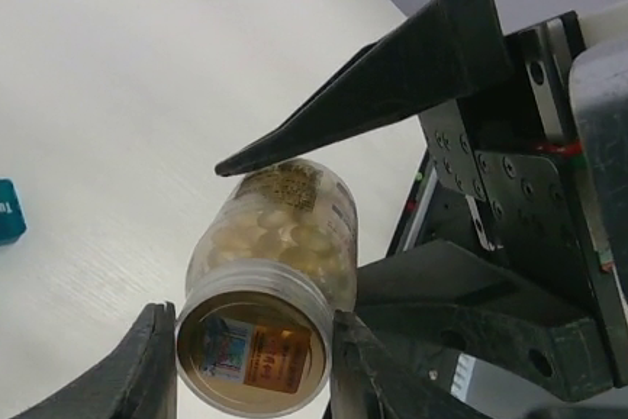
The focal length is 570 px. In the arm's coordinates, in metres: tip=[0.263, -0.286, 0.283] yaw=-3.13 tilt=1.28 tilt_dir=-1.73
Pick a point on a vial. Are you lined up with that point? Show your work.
Vial: pixel (270, 279)
Going straight down, the gripper lands at: (256, 319)
Error right in the picture ≈ -0.006 m (measured in the arm's xy plane; from this camera angle, the point appears right of the landing spot)
Error up in the picture ≈ 0.005 m
Picture right, in the arm's axes = (cos(yaw), sin(yaw)) = (cos(-3.13), sin(-3.13)) = (-1.000, -0.012)
Picture up, in the arm's axes = (-sin(yaw), cos(yaw)) = (0.012, -1.000)
Move = error right * picture right + error up * picture up = -0.006 * (-1.000, -0.012) + 0.005 * (0.012, -1.000) = (0.006, -0.005) m
New position = tip + move = (0.263, -0.286) + (0.006, -0.005) = (0.269, -0.291) m
Distance to move = sqrt(0.006^2 + (-0.005)^2) = 0.008 m
Lined up (within 0.02 m)? 0.008 < 0.02, so yes
